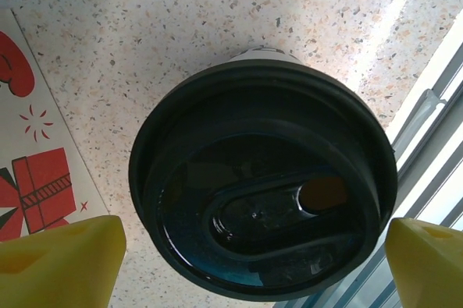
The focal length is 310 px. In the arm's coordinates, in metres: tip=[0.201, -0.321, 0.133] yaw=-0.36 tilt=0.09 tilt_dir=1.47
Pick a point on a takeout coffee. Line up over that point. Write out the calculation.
Takeout coffee: pixel (261, 183)
Going straight down, the gripper lands at: (254, 226)
Error right in the image: about 0.002 m
Error up in the image: about 0.017 m
Image right, in the arm's axes = (cos(yaw), sin(yaw)) = (cos(-0.36), sin(-0.36)) = (0.936, -0.352)
Image up, in the arm's axes = (-sin(yaw), cos(yaw)) = (0.352, 0.936)
Move = error right * image right + error up * image up = 0.002 * (0.936, -0.352) + 0.017 * (0.352, 0.936) = (0.008, 0.015) m
New position = tip + move = (0.201, -0.321) + (0.008, 0.015) = (0.209, -0.306) m
Distance to move = sqrt(0.008^2 + 0.015^2) = 0.017 m
Lined up before moving (within 0.02 m)? 0.017 < 0.02, so yes
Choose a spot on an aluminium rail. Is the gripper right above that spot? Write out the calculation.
Aluminium rail: pixel (460, 114)
Going straight down, the gripper lands at: (254, 226)
Error right in the image: about 0.136 m
Error up in the image: about -0.006 m, ignoring height (the point only appears above the landing spot because of the viewpoint)
Image right, in the arm's axes = (cos(yaw), sin(yaw)) = (cos(-0.36), sin(-0.36)) = (0.936, -0.352)
Image up, in the arm's axes = (-sin(yaw), cos(yaw)) = (0.352, 0.936)
Move = error right * image right + error up * image up = 0.136 * (0.936, -0.352) + (-0.006) * (0.352, 0.936) = (0.125, -0.053) m
New position = tip + move = (0.201, -0.321) + (0.125, -0.053) = (0.326, -0.374) m
Distance to move = sqrt(0.125^2 + (-0.053)^2) = 0.136 m
Lined up (within 0.02 m)? 0.136 >= 0.02, so no
